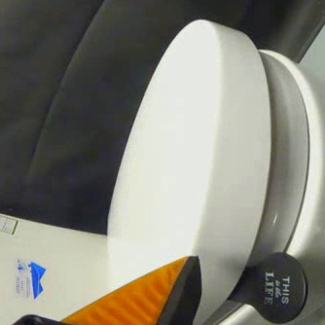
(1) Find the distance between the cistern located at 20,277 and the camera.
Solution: 39.0 centimeters from the camera.
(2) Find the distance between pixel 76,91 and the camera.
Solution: 73.4 centimeters from the camera.
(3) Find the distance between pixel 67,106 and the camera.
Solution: 75.1 centimeters from the camera.
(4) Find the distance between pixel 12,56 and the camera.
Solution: 66.0 centimeters from the camera.
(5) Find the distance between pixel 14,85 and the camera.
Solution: 70.2 centimeters from the camera.
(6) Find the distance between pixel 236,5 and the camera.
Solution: 66.0 centimeters from the camera.
